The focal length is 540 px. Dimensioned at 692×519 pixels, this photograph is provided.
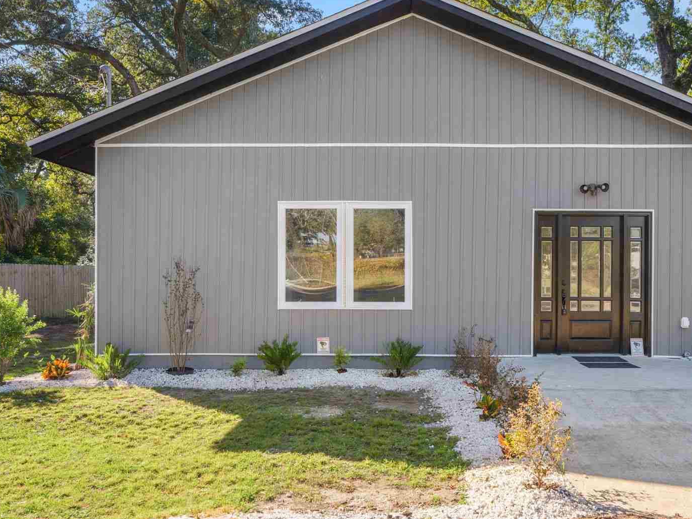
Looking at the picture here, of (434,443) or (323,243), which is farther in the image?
(323,243)

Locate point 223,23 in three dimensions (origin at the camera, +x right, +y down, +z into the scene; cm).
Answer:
(-391, -770, 1853)

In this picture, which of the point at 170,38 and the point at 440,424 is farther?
the point at 170,38

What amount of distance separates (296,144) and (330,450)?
4.50 metres

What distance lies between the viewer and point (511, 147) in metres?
7.23

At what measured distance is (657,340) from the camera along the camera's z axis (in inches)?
273

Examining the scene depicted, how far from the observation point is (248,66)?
742 centimetres

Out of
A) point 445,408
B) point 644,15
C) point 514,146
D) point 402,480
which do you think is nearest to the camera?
point 402,480

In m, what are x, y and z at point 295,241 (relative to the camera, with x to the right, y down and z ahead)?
(-0.66, -0.24, 7.56)

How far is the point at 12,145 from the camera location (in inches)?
688

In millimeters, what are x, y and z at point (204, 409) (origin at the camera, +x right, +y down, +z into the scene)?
(-1438, 1564, 5787)

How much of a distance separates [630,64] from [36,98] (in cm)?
2027

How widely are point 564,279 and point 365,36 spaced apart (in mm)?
4352

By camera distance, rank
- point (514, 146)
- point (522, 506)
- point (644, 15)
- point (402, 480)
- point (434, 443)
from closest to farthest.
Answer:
point (522, 506)
point (402, 480)
point (434, 443)
point (514, 146)
point (644, 15)

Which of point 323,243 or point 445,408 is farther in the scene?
point 323,243

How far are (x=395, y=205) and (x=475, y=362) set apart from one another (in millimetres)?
2366

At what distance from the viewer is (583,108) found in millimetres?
7111

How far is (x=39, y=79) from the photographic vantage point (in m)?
18.0

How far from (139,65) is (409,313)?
56.1 feet

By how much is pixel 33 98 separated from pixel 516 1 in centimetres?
1675

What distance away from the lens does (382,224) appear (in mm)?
7426

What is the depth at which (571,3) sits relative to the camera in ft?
60.1

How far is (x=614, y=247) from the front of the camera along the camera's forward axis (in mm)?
7148
